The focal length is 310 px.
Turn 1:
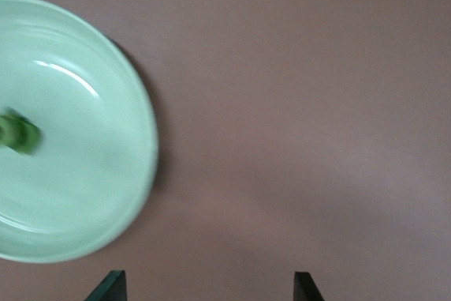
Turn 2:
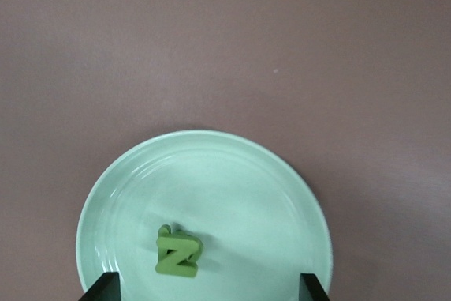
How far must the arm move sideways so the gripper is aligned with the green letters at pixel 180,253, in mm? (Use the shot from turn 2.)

Left by 28 mm

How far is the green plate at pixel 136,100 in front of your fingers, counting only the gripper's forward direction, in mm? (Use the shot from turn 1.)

Around 83 mm

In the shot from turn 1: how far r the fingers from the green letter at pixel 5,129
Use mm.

Around 198 mm

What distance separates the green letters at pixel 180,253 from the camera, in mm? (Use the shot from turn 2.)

Around 241 mm

